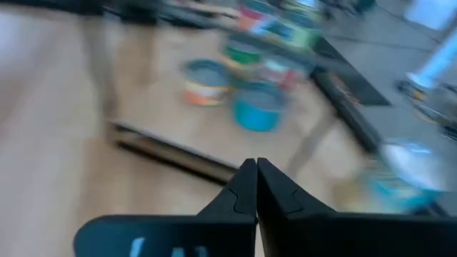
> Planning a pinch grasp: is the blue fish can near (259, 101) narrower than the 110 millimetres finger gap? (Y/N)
Y
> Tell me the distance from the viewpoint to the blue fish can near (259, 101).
Approx. 287 millimetres
